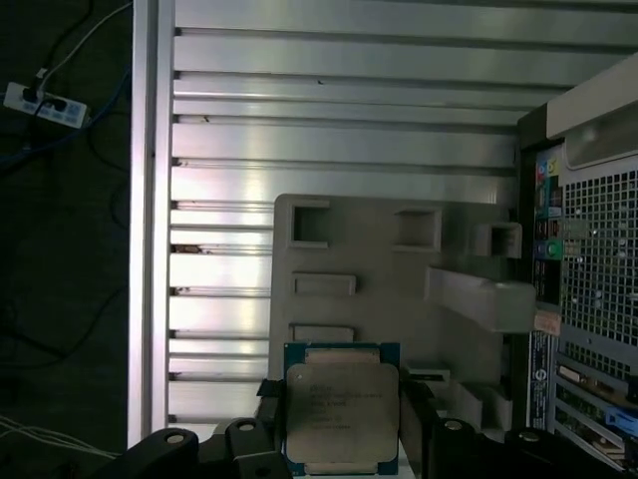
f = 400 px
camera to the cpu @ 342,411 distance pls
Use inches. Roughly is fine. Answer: 6 in
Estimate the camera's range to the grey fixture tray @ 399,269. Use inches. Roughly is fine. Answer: 14 in
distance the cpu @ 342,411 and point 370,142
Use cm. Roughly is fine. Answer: 27 cm
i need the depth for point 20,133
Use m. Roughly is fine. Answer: 1.14 m
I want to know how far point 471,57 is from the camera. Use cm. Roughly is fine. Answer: 37 cm
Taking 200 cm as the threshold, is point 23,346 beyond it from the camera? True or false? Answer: false
